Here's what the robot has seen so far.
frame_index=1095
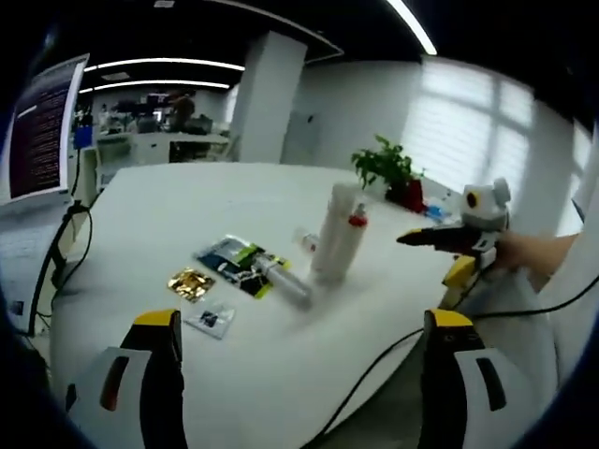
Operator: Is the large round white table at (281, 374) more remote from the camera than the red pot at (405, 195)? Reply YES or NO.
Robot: NO.
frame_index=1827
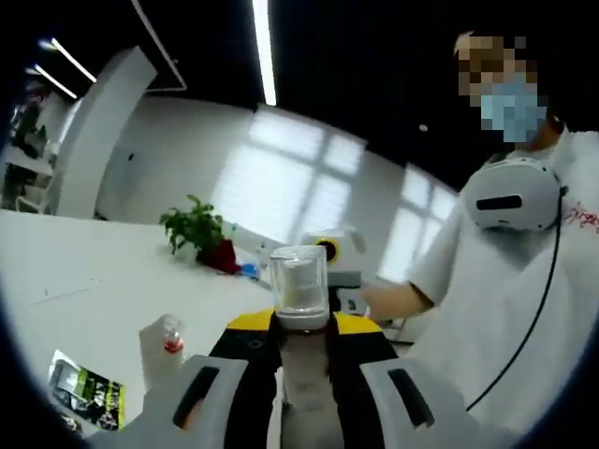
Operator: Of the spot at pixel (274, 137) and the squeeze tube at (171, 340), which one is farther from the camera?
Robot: spot at pixel (274, 137)
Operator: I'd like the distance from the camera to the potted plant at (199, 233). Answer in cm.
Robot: 90.9
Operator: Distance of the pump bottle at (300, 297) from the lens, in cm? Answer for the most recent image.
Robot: 9.1
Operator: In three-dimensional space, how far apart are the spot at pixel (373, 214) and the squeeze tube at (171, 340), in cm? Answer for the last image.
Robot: 272.5
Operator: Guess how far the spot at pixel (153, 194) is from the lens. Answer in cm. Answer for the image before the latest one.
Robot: 52.5
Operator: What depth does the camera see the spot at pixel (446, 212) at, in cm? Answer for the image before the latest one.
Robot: 121.3
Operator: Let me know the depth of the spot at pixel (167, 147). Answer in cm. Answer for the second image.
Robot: 235.6
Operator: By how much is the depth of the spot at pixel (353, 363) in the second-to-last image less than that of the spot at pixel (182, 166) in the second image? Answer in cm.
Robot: 216.4
